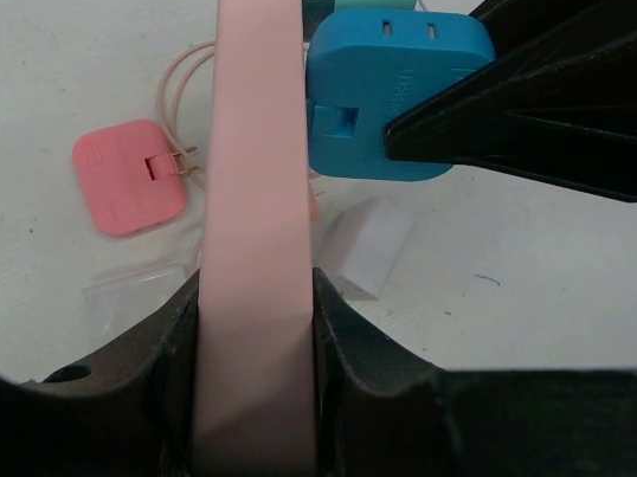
In the camera image, which way does the gripper travel when it goes straight from the pink adapter over to the long pink socket strip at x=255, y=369: right or left?
Right

Which of the pink adapter or the long pink socket strip does not have the other one to its right, from the camera's view?
The long pink socket strip

In a depth map from this camera where larger values mean farther, would the long pink socket strip have a larger value than the pink adapter?
No

